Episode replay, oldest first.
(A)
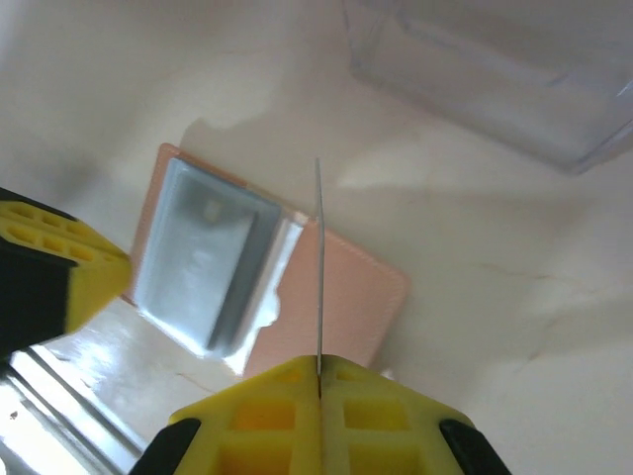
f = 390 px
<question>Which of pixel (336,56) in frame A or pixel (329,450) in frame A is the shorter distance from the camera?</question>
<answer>pixel (329,450) in frame A</answer>
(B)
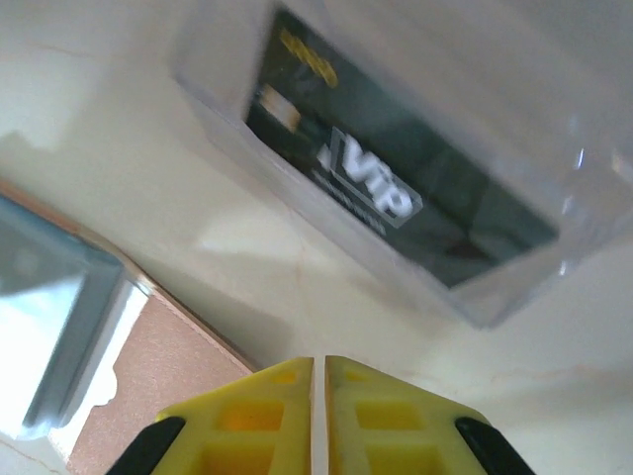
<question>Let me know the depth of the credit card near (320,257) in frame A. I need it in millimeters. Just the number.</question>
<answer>187</answer>
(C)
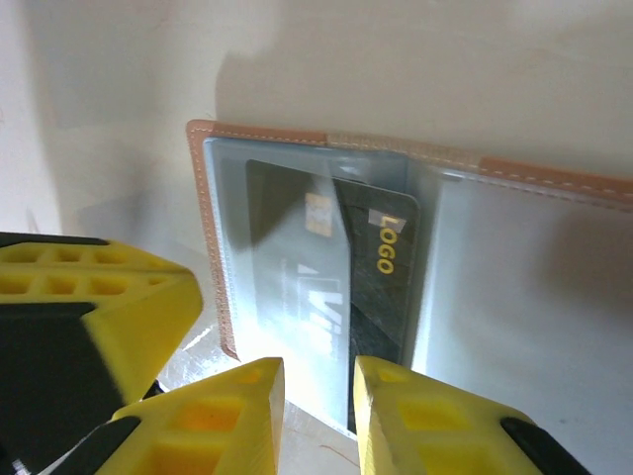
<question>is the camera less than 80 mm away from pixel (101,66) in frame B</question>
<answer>no</answer>
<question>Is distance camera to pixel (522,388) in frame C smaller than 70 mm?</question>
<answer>no</answer>
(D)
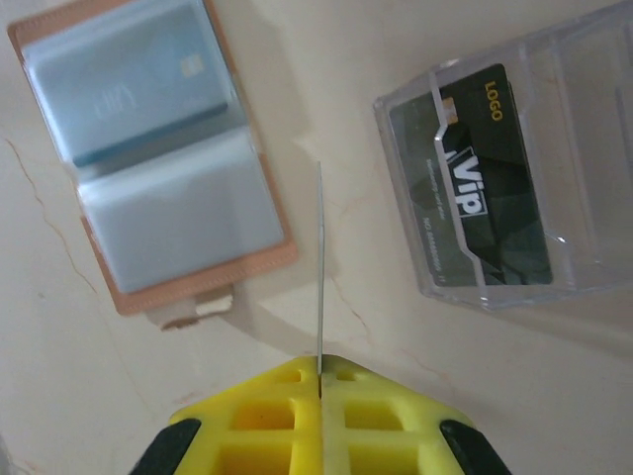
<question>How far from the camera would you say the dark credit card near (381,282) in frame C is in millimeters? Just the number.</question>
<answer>104</answer>
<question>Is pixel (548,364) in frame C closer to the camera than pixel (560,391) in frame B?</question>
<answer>yes</answer>
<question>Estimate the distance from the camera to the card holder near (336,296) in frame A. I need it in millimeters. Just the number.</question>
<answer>192</answer>
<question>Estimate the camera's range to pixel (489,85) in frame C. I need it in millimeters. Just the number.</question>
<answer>78</answer>
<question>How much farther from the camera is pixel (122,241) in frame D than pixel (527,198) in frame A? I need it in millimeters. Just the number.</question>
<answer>44</answer>
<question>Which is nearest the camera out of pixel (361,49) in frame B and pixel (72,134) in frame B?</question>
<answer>pixel (361,49) in frame B</answer>
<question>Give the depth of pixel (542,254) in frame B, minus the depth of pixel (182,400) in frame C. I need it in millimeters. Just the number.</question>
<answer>61</answer>
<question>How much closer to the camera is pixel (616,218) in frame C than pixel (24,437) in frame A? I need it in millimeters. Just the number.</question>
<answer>240</answer>
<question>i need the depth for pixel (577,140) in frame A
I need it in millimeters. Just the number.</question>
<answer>149</answer>
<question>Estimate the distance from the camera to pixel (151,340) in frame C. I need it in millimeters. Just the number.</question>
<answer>117</answer>
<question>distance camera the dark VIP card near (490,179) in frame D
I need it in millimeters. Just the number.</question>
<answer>164</answer>
